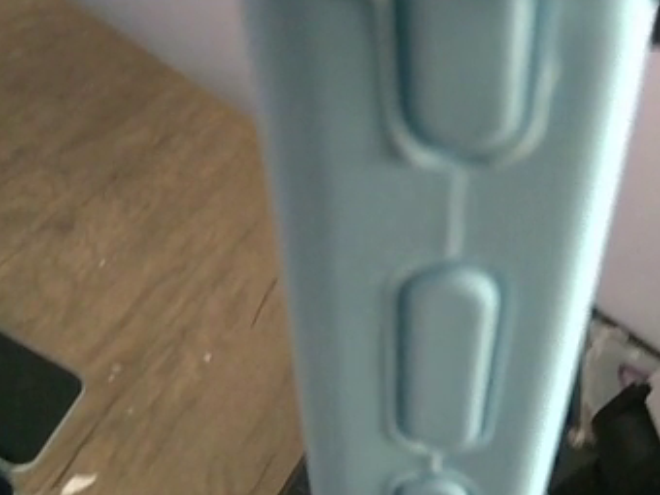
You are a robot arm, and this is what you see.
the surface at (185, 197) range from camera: 639 millimetres.
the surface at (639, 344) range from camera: 839 millimetres.
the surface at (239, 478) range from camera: 495 millimetres.
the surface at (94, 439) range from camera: 466 millimetres.
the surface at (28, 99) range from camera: 625 millimetres.
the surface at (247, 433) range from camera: 519 millimetres.
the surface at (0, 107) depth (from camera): 606 millimetres.
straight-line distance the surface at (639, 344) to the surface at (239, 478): 533 millimetres.
